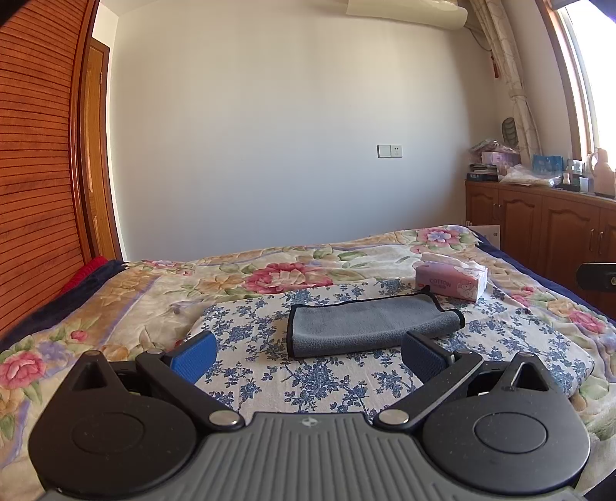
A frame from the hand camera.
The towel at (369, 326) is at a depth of 494 millimeters.
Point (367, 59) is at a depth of 1564 millimeters.
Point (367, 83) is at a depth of 1616 millimeters.
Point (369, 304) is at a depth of 579 millimeters.
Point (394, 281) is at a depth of 698 millimeters.
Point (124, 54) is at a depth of 1357 millimeters.
